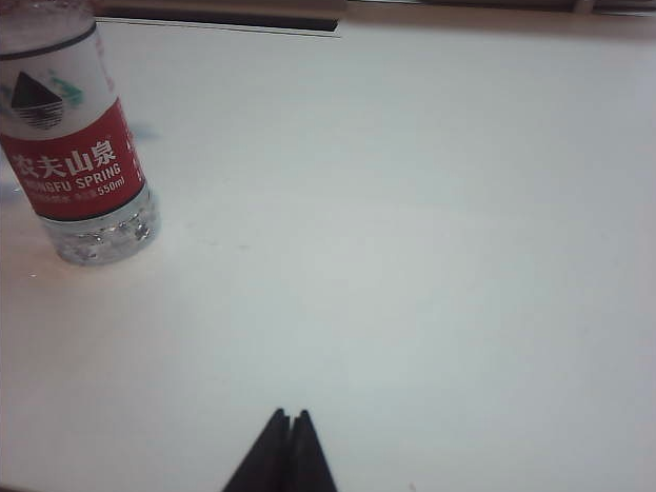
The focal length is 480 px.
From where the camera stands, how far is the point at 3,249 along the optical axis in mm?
304

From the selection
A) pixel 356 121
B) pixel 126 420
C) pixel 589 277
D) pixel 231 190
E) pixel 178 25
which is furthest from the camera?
pixel 178 25

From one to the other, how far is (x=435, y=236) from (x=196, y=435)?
183mm

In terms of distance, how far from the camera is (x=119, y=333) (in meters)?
0.25

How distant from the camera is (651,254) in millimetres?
292

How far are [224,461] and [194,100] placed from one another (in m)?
0.36

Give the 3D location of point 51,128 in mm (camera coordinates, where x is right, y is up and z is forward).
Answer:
(-127, 54, 223)

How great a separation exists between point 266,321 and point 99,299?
9.6 cm

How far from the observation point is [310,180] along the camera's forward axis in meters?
0.36

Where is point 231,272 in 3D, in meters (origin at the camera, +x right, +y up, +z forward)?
(-0.057, -0.016, 0.285)

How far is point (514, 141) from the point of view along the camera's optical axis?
39.7cm

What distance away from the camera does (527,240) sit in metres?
0.30

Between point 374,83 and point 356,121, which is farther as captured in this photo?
point 374,83

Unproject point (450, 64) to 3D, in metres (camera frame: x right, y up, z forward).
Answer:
(0.135, 0.200, 0.526)

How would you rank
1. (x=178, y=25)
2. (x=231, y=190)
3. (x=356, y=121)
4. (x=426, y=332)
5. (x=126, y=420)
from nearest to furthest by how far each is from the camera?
(x=126, y=420)
(x=426, y=332)
(x=231, y=190)
(x=356, y=121)
(x=178, y=25)

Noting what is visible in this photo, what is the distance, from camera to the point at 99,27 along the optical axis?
627mm

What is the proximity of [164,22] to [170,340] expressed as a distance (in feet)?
1.77

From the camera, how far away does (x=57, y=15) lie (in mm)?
202

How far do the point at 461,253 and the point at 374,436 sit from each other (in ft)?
0.44

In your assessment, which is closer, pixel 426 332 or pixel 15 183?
pixel 426 332

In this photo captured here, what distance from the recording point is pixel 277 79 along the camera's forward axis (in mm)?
500

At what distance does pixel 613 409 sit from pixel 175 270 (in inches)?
9.42

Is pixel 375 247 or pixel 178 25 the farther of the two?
pixel 178 25
